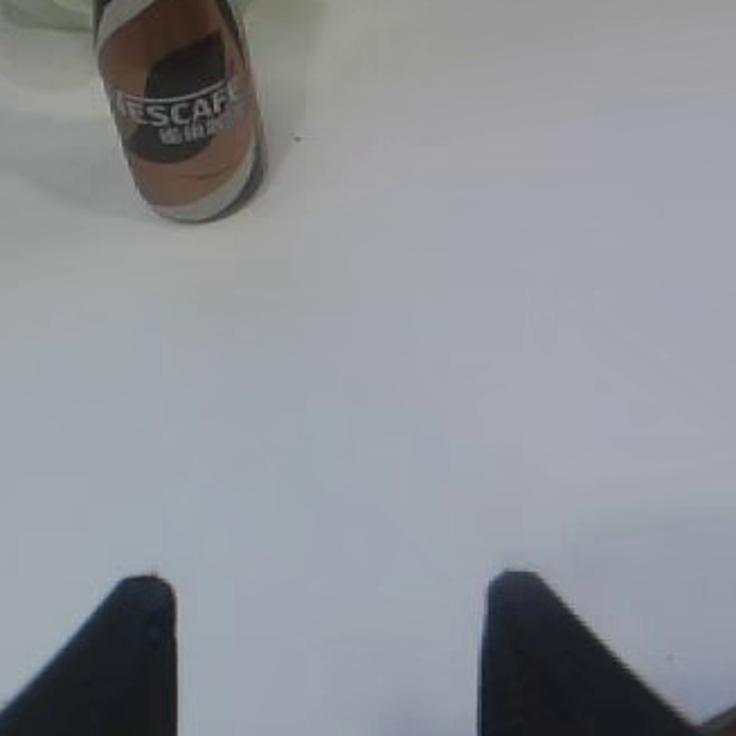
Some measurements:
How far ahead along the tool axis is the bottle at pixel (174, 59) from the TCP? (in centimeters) 30.7 cm
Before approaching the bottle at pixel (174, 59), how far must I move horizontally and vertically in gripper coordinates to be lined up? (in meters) 0.051 m to the left, then 0.032 m up
